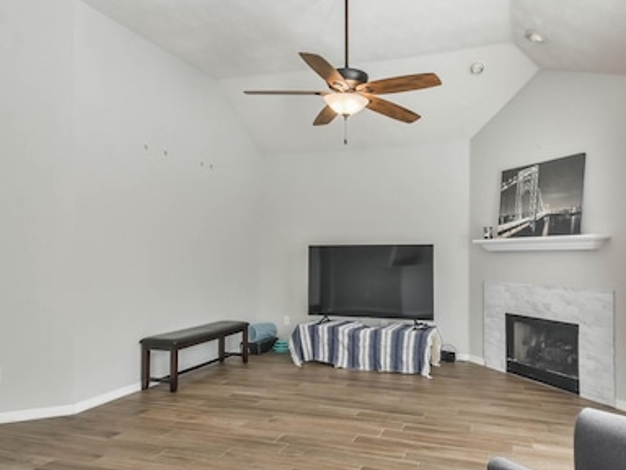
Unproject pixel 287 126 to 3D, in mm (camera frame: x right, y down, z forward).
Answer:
(-271, -1308, 5634)

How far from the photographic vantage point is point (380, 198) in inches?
219

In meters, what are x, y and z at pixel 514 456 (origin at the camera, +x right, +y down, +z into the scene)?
(1.25, 1.36, 2.56)

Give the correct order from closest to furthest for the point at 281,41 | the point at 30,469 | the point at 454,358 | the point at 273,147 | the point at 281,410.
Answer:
1. the point at 30,469
2. the point at 281,410
3. the point at 281,41
4. the point at 454,358
5. the point at 273,147

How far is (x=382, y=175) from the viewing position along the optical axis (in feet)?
18.3

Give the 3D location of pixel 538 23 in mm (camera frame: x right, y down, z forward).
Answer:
(1746, -1617, 3361)

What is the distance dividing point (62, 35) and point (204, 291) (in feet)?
8.56

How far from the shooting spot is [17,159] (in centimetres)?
357

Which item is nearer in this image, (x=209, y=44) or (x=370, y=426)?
(x=370, y=426)

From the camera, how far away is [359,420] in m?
3.27

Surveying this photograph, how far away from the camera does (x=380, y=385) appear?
4.17 metres

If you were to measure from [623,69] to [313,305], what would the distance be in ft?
13.0

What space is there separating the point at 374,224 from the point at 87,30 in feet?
11.1

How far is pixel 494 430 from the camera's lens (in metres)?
2.97

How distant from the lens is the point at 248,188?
5.95 metres

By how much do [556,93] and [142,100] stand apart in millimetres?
3783

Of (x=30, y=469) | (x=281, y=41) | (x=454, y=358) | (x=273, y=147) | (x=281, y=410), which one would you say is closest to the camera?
(x=30, y=469)

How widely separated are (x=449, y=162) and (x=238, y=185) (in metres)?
2.58

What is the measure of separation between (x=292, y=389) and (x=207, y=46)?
3.30 meters

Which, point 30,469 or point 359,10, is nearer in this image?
point 30,469

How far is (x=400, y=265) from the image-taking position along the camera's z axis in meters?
5.18

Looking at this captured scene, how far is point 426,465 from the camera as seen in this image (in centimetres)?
248

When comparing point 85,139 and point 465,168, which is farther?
point 465,168
